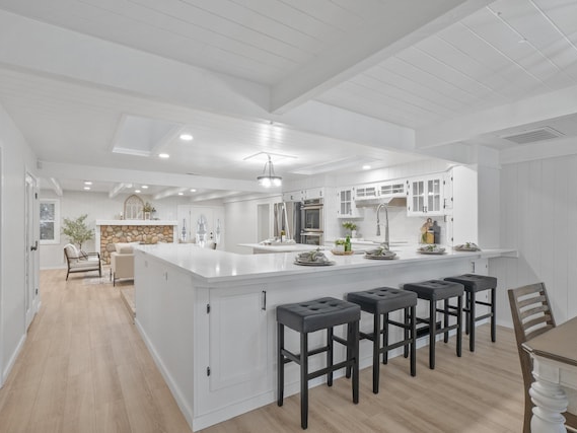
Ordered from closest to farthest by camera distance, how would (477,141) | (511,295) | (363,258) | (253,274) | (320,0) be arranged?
(320,0)
(511,295)
(253,274)
(363,258)
(477,141)

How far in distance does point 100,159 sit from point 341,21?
14.4 ft

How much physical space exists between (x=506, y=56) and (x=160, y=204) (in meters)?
10.9

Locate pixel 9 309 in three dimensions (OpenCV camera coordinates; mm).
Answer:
(-2408, 806, 2888)

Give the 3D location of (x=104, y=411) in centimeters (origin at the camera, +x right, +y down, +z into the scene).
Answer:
(-123, 131, 224)

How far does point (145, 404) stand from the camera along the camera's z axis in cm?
233

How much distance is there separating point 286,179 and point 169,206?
18.6ft

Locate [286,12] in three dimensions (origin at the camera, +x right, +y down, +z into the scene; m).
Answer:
(-0.01, -0.95, 1.55)

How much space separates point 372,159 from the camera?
16.2ft

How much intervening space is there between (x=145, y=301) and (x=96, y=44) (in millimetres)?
2641

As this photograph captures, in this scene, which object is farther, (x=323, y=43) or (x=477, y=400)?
(x=477, y=400)

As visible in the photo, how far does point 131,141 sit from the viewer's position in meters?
4.41

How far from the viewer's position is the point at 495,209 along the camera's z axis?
13.9ft

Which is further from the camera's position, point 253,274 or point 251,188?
point 251,188

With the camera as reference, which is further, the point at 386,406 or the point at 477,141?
the point at 477,141

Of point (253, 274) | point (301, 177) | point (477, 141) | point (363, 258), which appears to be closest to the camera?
point (253, 274)

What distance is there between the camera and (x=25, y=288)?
12.2 ft

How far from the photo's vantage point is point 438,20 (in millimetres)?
1353

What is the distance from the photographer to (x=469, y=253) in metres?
3.67

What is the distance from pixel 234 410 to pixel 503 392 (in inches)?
78.2

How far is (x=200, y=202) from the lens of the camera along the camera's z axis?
11681mm

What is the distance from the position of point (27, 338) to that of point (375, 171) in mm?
5266

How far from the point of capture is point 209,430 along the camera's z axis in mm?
2053
